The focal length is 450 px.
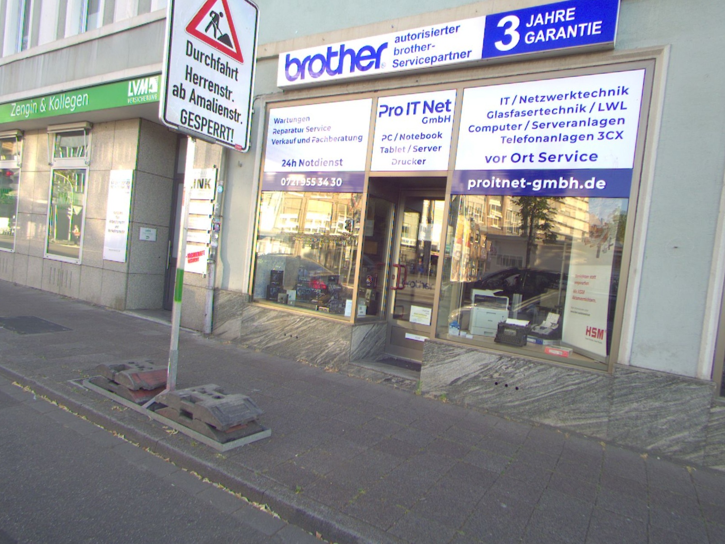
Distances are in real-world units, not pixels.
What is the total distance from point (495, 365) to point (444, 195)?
2.26 metres

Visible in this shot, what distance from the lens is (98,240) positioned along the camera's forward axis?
8425mm

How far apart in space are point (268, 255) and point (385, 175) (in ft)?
7.67

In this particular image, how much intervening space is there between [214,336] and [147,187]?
3.23m

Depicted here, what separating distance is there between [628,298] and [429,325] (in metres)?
2.46

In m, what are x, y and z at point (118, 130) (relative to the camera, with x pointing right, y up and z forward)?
(-4.35, 2.42, 8.21)

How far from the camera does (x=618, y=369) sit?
384cm

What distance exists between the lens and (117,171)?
8144 millimetres

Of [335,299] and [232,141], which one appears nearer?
[232,141]

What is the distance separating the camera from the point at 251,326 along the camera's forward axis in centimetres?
622

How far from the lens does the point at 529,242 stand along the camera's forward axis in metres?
16.1

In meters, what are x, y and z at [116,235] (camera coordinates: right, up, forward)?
(-4.34, 0.62, 8.07)

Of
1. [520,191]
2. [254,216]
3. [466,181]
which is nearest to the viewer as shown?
[520,191]

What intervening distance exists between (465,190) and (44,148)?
30.3ft

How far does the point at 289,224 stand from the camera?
6.96 meters

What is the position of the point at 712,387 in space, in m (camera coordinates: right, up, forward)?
(2.81, -0.89, 3.47)

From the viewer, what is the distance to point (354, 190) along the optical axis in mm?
5457

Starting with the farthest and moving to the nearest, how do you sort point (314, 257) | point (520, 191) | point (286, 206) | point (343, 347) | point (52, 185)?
point (52, 185) > point (314, 257) > point (286, 206) > point (343, 347) > point (520, 191)

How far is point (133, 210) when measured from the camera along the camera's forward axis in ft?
26.0

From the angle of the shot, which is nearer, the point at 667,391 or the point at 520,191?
the point at 667,391

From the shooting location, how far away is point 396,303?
239 inches

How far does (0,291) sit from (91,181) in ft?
9.77

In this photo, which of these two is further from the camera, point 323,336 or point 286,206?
point 286,206
